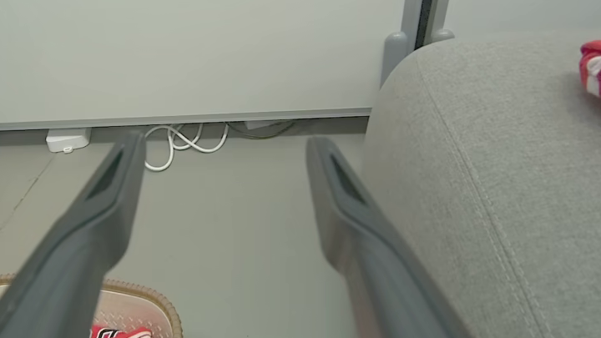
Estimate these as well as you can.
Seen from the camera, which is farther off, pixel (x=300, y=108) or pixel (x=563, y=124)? pixel (x=300, y=108)
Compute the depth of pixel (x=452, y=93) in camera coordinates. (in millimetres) 407 millimeters
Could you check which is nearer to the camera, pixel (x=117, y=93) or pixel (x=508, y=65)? pixel (x=508, y=65)
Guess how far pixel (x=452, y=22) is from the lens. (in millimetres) 757 millimeters
